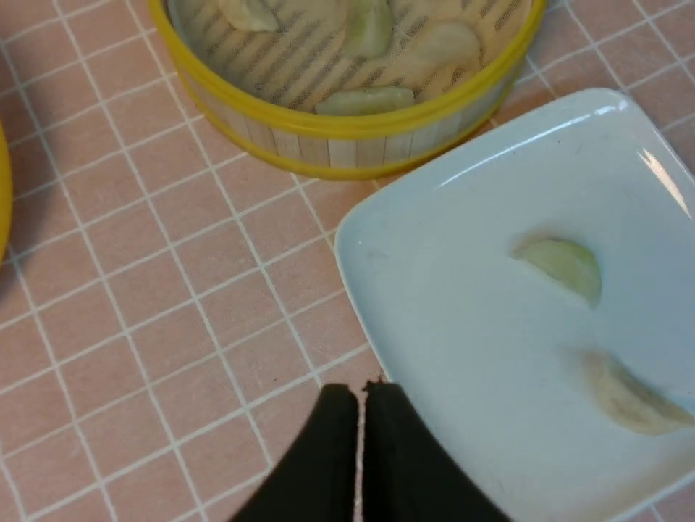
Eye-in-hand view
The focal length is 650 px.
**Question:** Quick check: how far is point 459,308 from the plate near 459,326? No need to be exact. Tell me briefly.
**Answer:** Straight line: 1 cm.

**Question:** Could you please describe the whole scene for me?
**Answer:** A white plate holding two crescent-shaped pieces that look like dumplings sits on a pinkish tiled surface. Above it is a round, yellow-rimmed basket with several similar pieces inside, and part of another yellow object shows at the left edge. The dark tips of a gripper reach in from the bottom.

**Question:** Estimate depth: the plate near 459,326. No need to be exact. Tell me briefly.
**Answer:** That's 41 cm.

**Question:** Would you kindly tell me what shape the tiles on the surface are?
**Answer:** The tiles look square.

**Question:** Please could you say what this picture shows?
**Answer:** It shows a gripper over a tiled surface with a white plate and a yellow-rimmed basket, both holding pieces of what looks like dumplings.

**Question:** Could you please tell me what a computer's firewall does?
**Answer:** A firewall monitors network traffic and blocks connections that its rules don't allow.

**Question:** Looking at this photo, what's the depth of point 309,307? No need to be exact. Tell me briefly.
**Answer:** Depth: 42 cm.

